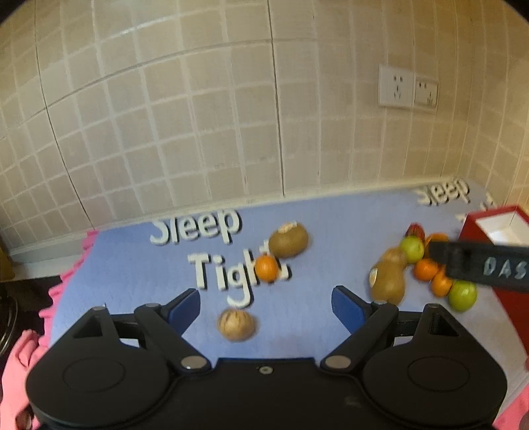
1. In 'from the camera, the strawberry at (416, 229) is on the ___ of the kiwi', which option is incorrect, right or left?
left
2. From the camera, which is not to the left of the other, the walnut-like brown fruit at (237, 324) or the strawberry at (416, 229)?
the strawberry
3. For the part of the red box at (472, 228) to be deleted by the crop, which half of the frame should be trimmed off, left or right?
right
